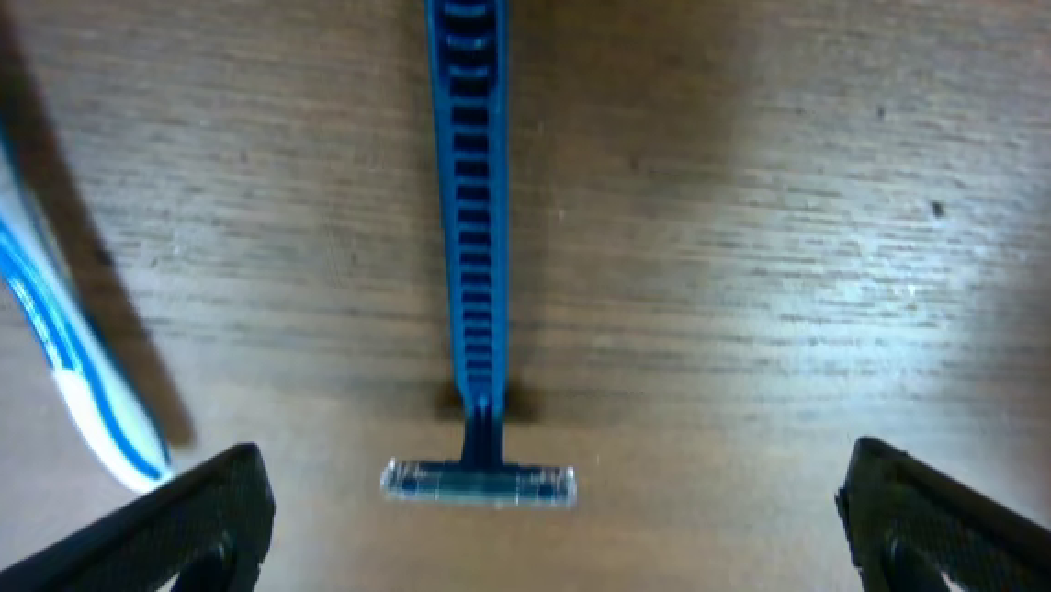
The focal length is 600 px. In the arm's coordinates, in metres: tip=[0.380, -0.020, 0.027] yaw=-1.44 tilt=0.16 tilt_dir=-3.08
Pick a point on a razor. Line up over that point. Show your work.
Razor: pixel (473, 245)
Spot straight below the gripper: (561, 321)
Error right in the picture: about -0.015 m
Error up in the picture: about 0.026 m
Picture right, in the arm's axes = (cos(yaw), sin(yaw)) = (cos(-1.44), sin(-1.44)) = (0.130, -0.991)
Picture up, in the arm's axes = (-sin(yaw), cos(yaw)) = (0.991, 0.130)
Move = error right * picture right + error up * picture up = -0.015 * (0.130, -0.991) + 0.026 * (0.991, 0.130) = (0.024, 0.018) m
Goal = tip + move = (0.380, -0.020) + (0.024, 0.018) = (0.404, -0.002) m
Length of the move = sqrt(0.024^2 + 0.018^2) = 0.030 m
Lined up before the move (within 0.02 m)? 0.030 >= 0.02, so no
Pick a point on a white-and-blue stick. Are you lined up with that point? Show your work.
White-and-blue stick: pixel (56, 344)
Spot straight below the gripper: (561, 321)
Error right in the picture: about -0.099 m
Error up in the picture: about 0.002 m
Picture right, in the arm's axes = (cos(yaw), sin(yaw)) = (cos(-1.44), sin(-1.44)) = (0.130, -0.991)
Picture up, in the arm's axes = (-sin(yaw), cos(yaw)) = (0.991, 0.130)
Move = error right * picture right + error up * picture up = -0.099 * (0.130, -0.991) + 0.002 * (0.991, 0.130) = (-0.011, 0.098) m
Goal = tip + move = (0.380, -0.020) + (-0.011, 0.098) = (0.369, 0.078) m
Length of the move = sqrt((-0.011)^2 + 0.098^2) = 0.099 m
Lined up (within 0.02 m)? 0.099 >= 0.02, so no
